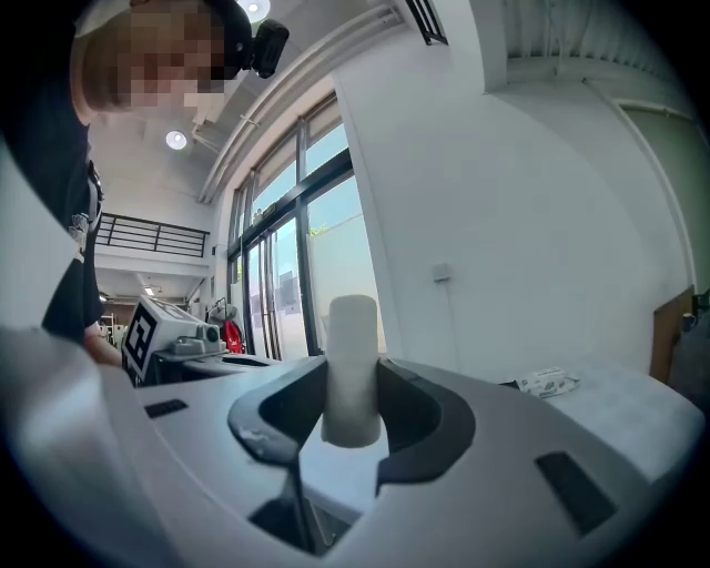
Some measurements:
> Identify whichever of the spot at 311,300 and the spot at 225,203 lies farther from the camera. Answer in JSON.
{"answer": "spot at 225,203"}
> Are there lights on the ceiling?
Yes, there are lights.
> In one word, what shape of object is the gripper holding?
Cylinder
> Quick check: how far is the white cylinder at 354,367 from the spot at 243,327? I need it in feet. Answer in JSON.
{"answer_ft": 10.4}
> At what distance from the camera does the white cylinder at 354,367 appear? I need it in feet. Answer in JSON.
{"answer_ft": 0.3}
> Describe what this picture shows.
A fisheye view from a gripper with dark jaws around a pale upright object, in a bright white room with tall windows and a person in dark clothing on the left.
> From where this photo was taken, how far away is the spot at 496,330? I need it in feet. Answer in JSON.
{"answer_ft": 2.1}
